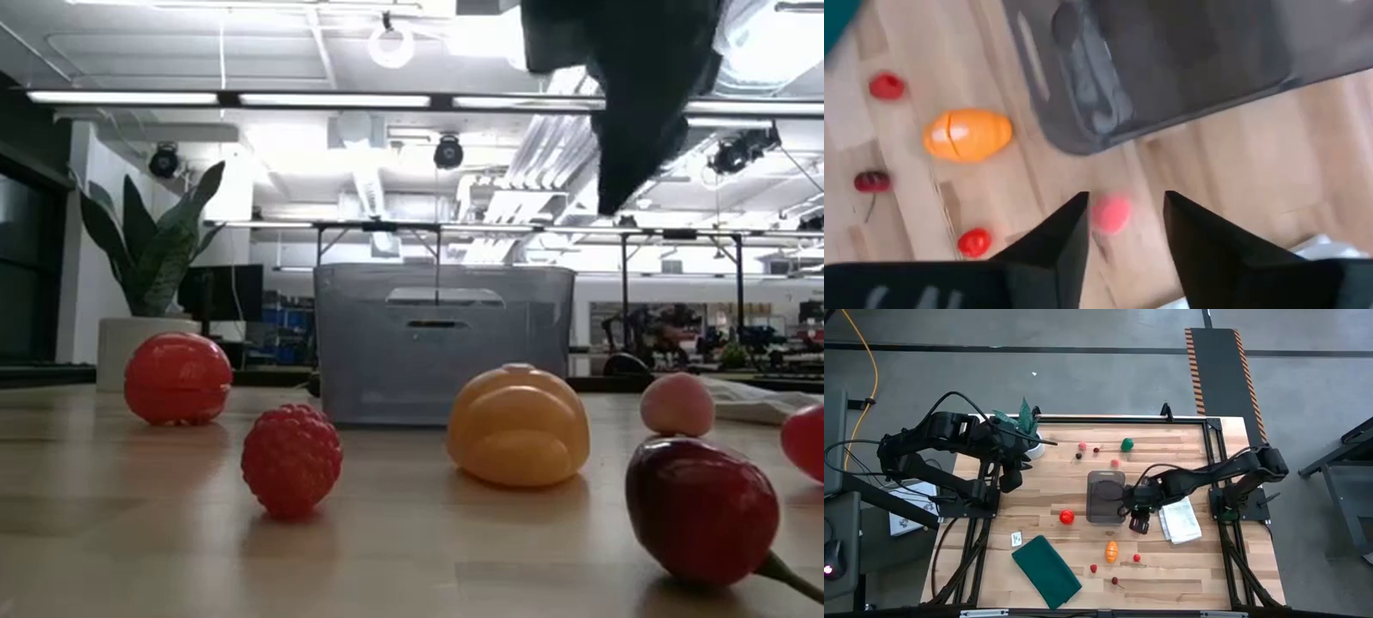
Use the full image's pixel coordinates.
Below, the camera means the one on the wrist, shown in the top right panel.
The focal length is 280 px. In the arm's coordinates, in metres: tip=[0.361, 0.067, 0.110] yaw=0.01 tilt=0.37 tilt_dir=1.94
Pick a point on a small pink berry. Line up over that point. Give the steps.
Small pink berry: at (1111, 213)
Spot straight below the gripper: (1136, 175)
Gap right in the picture ≈ -0.020 m
Gap up in the picture ≈ -0.032 m
Picture right, in the arm's axes = (cos(yaw), sin(yaw)) = (cos(0.01), sin(0.01)) = (1.000, 0.010)
Picture up, in the arm's axes = (-sin(yaw), cos(yaw)) = (-0.010, 1.000)
Move = gap right * picture right + gap up * picture up = -0.020 * (1.000, 0.010) + (-0.032) * (-0.010, 1.000) = (-0.020, -0.032) m
Target = tip + move = (0.361, 0.067) + (-0.020, -0.032) = (0.341, 0.035) m
Length of the move = sqrt((-0.020)^2 + (-0.032)^2) = 0.038 m
Lined up before the move (within 0.02 m)? 0.038 >= 0.02, so no
